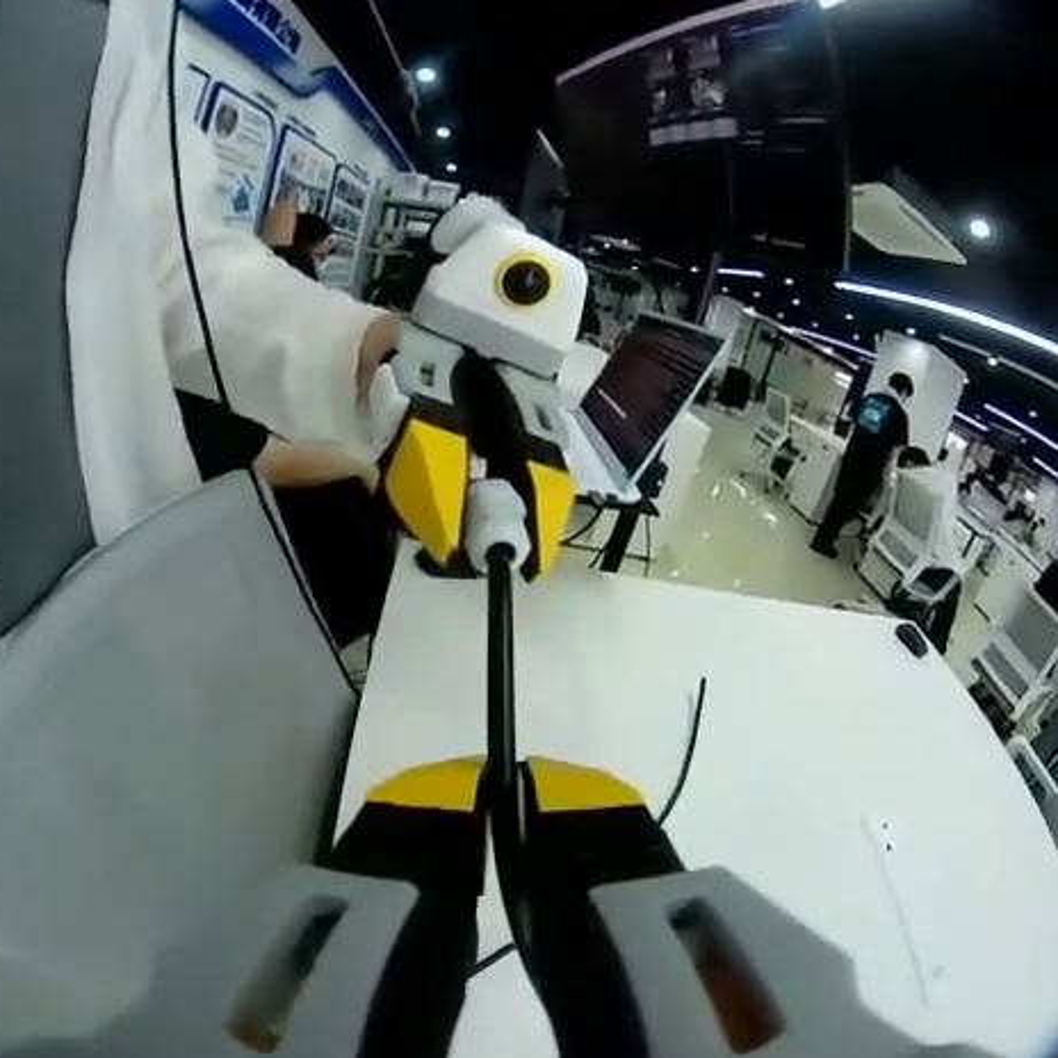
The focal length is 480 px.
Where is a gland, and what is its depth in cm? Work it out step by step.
Location: (493, 523)
Opposite edges: (465, 528), (524, 520)
Apparent size = sqrt((524 - 465)**2 + (528 - 520)**2) = 60 px
True size ~ 1.8 cm
Distance from the camera = focal length * true size / apparent size = 480 * 1.8 / 60 = 14.4 cm
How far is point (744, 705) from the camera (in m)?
0.537
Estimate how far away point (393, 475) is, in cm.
16.1
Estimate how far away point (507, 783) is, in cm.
10.8
